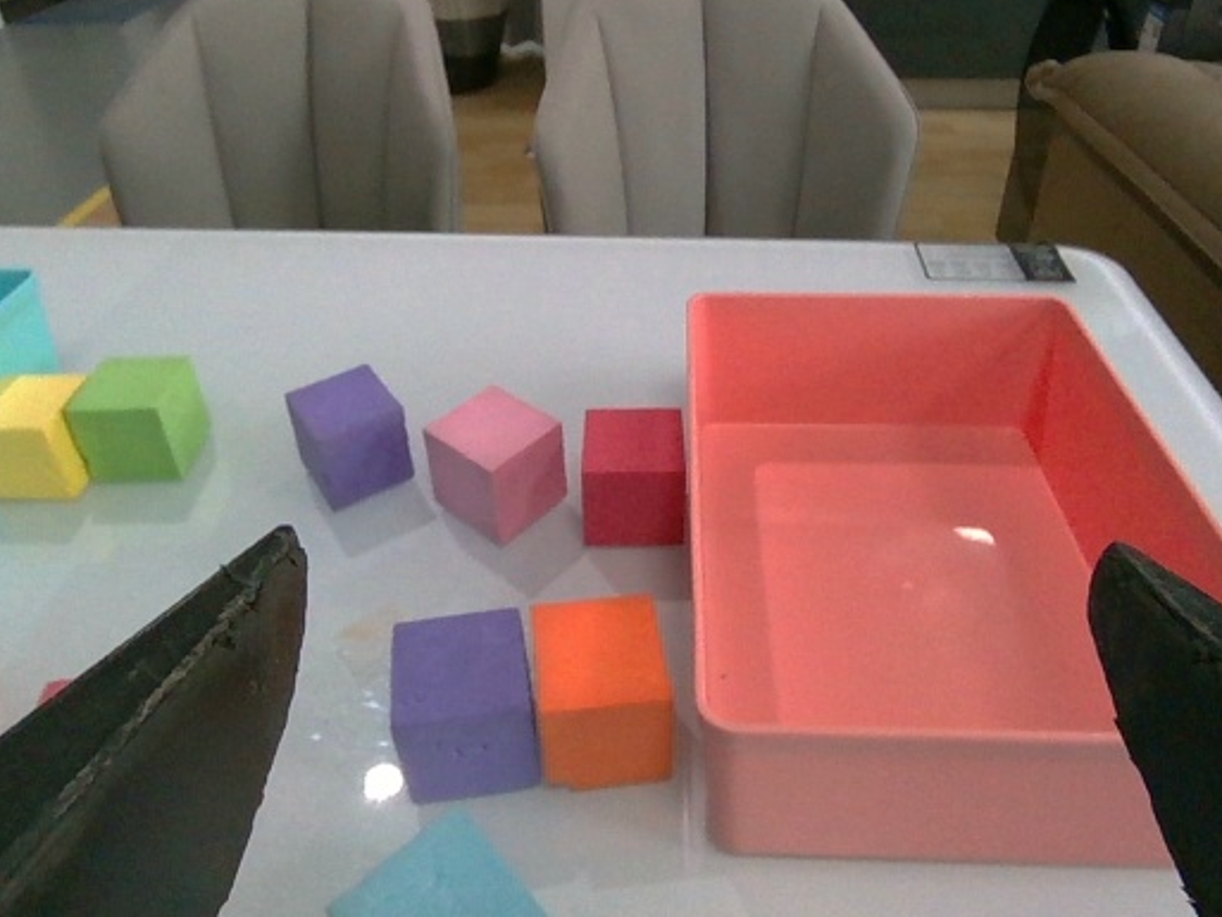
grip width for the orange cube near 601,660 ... 0.06 m
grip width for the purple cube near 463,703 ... 0.06 m
